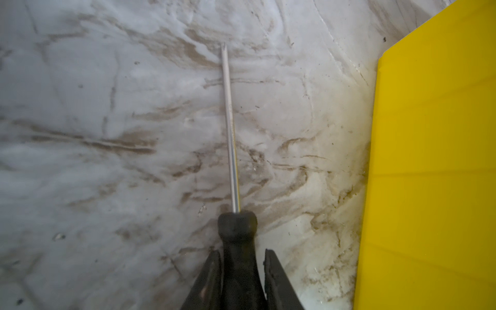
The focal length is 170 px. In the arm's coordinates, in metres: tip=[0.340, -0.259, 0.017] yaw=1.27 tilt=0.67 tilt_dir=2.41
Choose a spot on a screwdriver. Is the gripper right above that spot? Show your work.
Screwdriver: pixel (238, 230)
Spot straight below the gripper: (244, 257)
Error right in the image ≈ -0.005 m
Error up in the image ≈ 0.015 m
Image right, in the arm's axes = (cos(yaw), sin(yaw)) = (cos(1.27), sin(1.27)) = (0.296, 0.955)
Image up, in the arm's axes = (-sin(yaw), cos(yaw)) = (-0.955, 0.296)
Move = error right × image right + error up × image up = -0.005 × (0.296, 0.955) + 0.015 × (-0.955, 0.296) = (-0.016, 0.000) m
New position = tip + move = (0.340, -0.259) + (-0.016, 0.000) = (0.324, -0.259) m
Distance to move = √((-0.016)² + 0.000²) = 0.016 m
Lined up (within 0.02 m)? 0.016 < 0.02, so yes
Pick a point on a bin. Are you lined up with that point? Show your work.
Bin: pixel (429, 161)
Spot straight below the gripper: (244, 257)
Error right in the image ≈ 0.098 m
Error up in the image ≈ 0.049 m
Image right, in the arm's axes = (cos(yaw), sin(yaw)) = (cos(1.27), sin(1.27)) = (0.296, 0.955)
Image up, in the arm's axes = (-sin(yaw), cos(yaw)) = (-0.955, 0.296)
Move = error right × image right + error up × image up = 0.098 × (0.296, 0.955) + 0.049 × (-0.955, 0.296) = (-0.018, 0.108) m
New position = tip + move = (0.340, -0.259) + (-0.018, 0.108) = (0.322, -0.151) m
Distance to move = √((-0.018)² + 0.108²) = 0.109 m
Lined up (within 0.02 m)? 0.109 ≥ 0.02, so no
